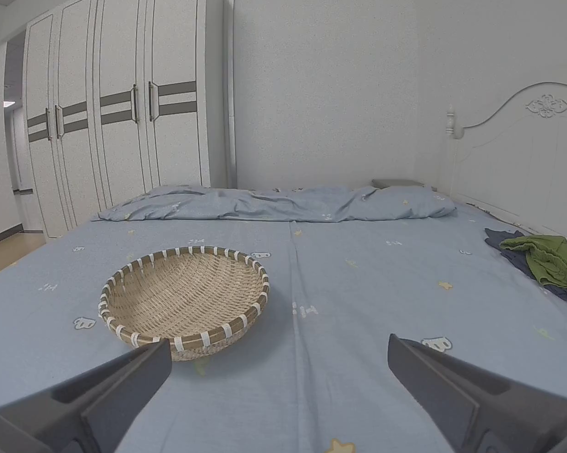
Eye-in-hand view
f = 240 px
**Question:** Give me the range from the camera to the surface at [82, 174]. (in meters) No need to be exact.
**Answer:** Estimated at 1.32 m.

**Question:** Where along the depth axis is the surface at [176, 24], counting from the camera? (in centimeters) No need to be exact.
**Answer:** Its depth is about 105 cm.

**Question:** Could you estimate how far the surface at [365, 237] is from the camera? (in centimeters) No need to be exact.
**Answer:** About 73 cm from the camera.

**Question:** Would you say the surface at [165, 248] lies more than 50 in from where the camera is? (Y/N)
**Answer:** N

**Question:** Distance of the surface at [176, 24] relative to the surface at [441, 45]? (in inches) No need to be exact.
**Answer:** Just about 69 in.

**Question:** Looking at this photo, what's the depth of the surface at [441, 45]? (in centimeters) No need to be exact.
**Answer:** 124 cm from the camera.

